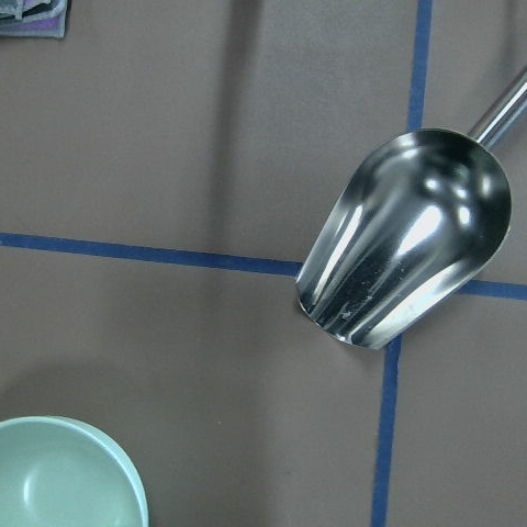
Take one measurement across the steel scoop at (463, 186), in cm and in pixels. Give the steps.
Physical size ≈ 8.2 cm
Edge pixels: (420, 130), (503, 237)
Size in pixels = √((503 − 420)² + (237 − 130)²) = 135 px
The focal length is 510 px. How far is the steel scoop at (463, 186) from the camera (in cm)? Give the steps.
Distance from the camera = focal length × physical size ÷ size in pixels = 510 × 8.2 ÷ 135 = 31.0 cm
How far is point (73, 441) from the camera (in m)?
0.347
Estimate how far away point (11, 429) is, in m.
0.323
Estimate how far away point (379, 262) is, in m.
0.329
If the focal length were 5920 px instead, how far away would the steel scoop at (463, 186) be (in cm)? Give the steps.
Distance from the camera = focal length × physical size ÷ size in pixels = 5920 × 8.2 ÷ 135 = 359.6 cm
